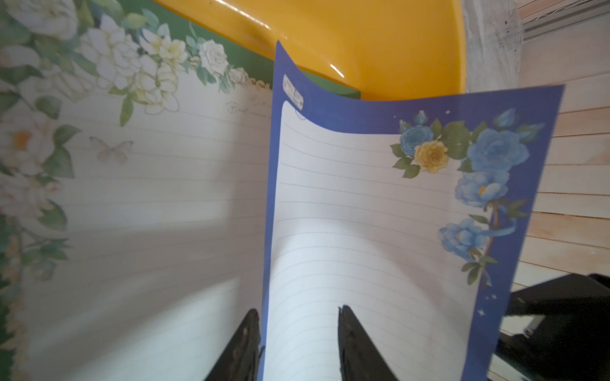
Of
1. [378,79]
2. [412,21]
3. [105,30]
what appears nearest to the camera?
[105,30]

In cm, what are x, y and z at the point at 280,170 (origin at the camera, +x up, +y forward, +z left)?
(1.2, 11.5, 1.0)

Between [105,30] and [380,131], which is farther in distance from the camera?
[380,131]

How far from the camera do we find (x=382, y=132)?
12.5 centimetres

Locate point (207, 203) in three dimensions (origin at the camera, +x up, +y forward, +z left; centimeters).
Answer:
(-0.4, 10.1, 4.4)

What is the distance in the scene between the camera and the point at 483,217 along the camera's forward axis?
117mm

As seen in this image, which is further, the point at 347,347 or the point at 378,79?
the point at 378,79

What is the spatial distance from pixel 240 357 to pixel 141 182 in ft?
0.233

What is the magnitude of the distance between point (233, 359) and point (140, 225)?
6.0 centimetres

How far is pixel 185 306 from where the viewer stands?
100 millimetres

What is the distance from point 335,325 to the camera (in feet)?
0.461

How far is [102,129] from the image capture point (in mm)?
77

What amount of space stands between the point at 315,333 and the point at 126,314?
10.3cm

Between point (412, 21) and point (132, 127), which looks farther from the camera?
point (412, 21)

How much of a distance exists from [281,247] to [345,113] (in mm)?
86

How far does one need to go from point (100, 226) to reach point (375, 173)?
13.1 cm

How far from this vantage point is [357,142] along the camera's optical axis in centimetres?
13.4

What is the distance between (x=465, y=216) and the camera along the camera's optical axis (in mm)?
119

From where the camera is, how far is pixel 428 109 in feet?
0.385

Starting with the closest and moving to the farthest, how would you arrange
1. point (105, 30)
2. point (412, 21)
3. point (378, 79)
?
1. point (105, 30)
2. point (412, 21)
3. point (378, 79)

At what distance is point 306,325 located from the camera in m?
0.137

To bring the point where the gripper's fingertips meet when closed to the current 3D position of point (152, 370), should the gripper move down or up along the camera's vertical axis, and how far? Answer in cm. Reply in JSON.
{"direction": "down", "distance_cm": 2.1}

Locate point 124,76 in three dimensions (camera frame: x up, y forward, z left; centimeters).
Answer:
(4.1, 7.9, 6.5)

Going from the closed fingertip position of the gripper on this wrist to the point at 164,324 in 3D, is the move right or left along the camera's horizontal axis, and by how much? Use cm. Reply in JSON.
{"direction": "left", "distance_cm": 6.0}

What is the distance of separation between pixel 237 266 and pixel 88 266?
5.8 centimetres

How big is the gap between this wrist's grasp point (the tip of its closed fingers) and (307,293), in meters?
0.040

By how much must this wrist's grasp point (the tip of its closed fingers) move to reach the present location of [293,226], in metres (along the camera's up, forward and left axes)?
(0.033, 0.031, 0.004)
